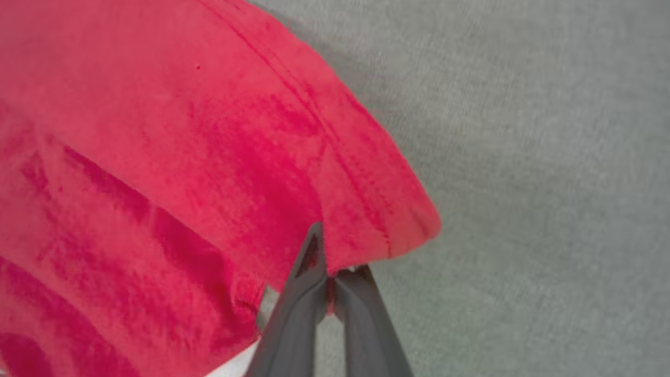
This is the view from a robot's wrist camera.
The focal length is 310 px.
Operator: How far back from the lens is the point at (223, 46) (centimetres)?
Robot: 16.9
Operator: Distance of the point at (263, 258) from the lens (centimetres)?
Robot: 15.5
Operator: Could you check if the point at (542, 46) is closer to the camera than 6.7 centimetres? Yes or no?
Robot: No.
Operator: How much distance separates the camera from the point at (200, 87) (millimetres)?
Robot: 169
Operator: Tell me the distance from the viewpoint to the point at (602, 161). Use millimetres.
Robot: 154
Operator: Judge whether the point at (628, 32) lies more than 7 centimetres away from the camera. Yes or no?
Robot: Yes.
